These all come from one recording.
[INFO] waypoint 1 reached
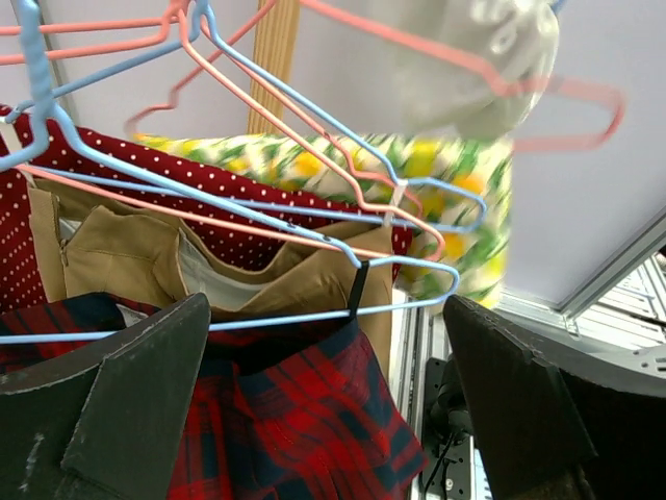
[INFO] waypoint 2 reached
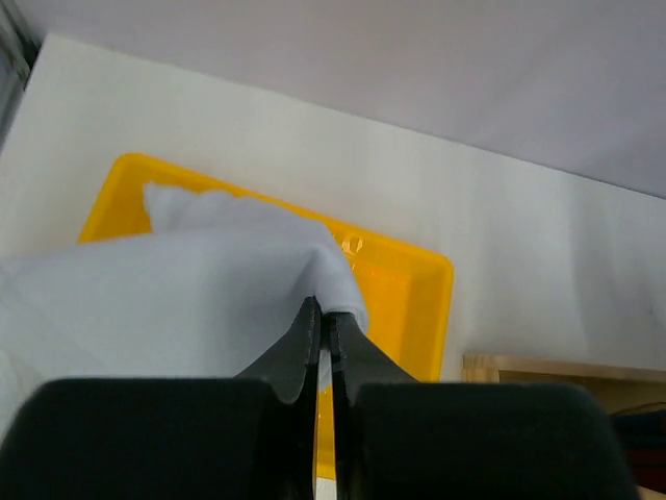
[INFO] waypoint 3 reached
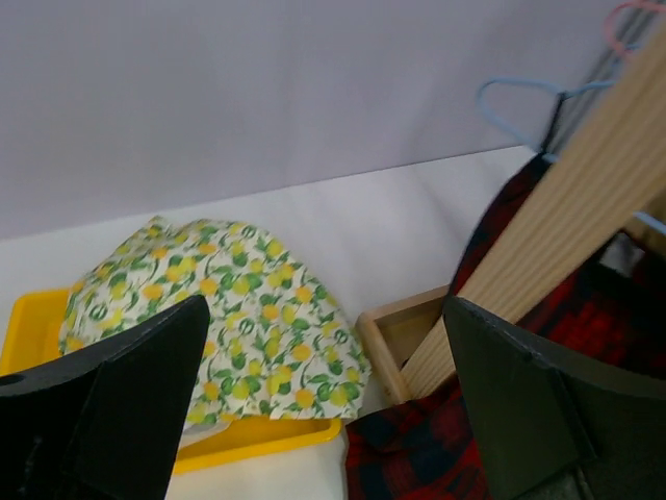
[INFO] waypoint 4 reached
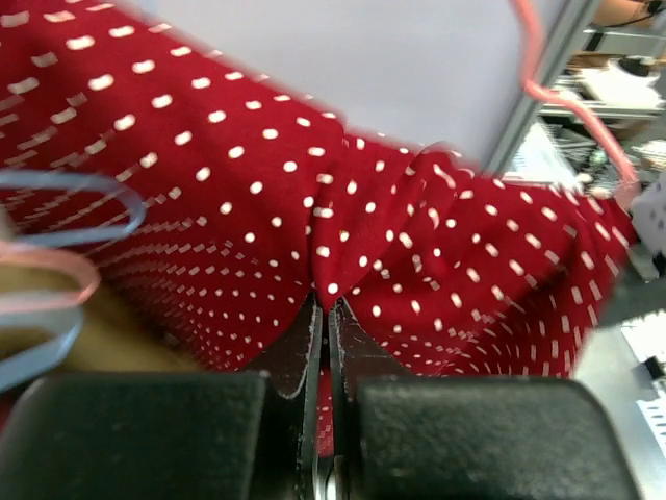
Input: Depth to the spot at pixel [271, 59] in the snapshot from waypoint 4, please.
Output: 49.8 centimeters
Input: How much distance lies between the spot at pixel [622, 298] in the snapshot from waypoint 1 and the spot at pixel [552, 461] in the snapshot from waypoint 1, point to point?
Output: 98.4 centimeters
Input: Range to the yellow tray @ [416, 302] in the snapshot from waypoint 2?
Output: 48.3 centimeters
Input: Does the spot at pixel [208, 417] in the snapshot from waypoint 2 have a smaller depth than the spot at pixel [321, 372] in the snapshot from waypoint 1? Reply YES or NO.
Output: YES
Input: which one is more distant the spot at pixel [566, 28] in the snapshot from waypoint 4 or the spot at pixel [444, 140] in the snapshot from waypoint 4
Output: the spot at pixel [444, 140] in the snapshot from waypoint 4
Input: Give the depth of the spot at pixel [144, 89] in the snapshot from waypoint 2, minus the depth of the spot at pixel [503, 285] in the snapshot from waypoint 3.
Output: 15.6 centimeters
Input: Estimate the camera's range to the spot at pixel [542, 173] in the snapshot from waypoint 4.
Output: 85.8 centimeters
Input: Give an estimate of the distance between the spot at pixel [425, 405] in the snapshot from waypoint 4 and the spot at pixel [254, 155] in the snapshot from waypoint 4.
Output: 12.6 centimeters
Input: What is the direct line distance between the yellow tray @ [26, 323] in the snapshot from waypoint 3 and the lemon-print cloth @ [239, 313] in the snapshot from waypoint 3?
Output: 25.9 centimeters
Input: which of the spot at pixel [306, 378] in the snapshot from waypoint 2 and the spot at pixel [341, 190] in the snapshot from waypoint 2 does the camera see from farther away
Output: the spot at pixel [341, 190] in the snapshot from waypoint 2
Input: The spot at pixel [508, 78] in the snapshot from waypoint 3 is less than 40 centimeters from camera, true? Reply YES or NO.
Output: NO
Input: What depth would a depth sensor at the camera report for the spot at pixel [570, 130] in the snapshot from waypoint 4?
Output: 118.4 centimeters
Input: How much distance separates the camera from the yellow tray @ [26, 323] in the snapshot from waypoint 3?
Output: 49.2 centimeters
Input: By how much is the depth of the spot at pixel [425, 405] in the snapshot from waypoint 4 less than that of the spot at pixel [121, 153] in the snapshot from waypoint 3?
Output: 53.1 centimeters
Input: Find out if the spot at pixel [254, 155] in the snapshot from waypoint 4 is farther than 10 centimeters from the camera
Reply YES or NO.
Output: YES
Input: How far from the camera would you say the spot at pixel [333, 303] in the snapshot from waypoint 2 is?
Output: 13.4 centimeters
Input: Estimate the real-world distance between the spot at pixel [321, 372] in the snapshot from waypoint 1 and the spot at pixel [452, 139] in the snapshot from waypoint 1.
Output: 19.1 centimeters
